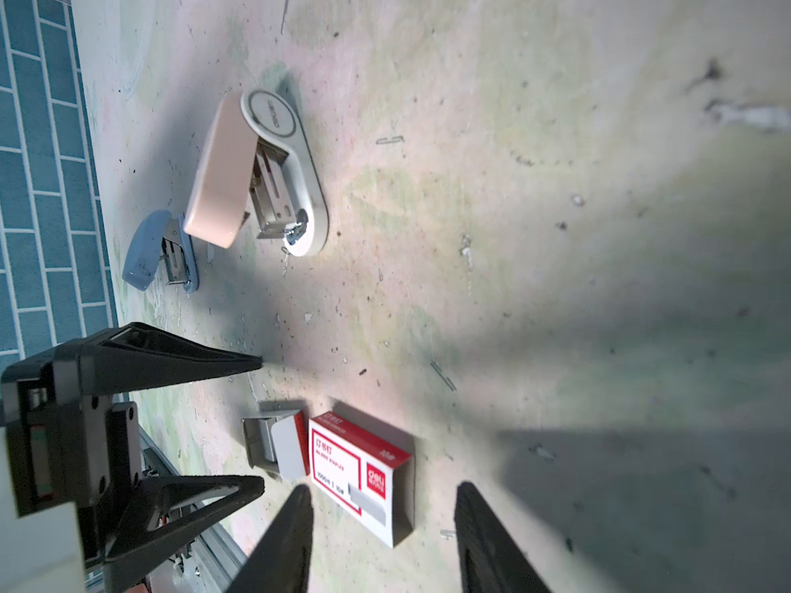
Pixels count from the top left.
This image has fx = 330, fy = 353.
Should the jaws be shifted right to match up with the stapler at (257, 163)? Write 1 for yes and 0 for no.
0
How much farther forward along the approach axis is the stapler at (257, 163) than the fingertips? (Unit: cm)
Roughly 8.6cm
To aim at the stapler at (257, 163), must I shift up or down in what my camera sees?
Up
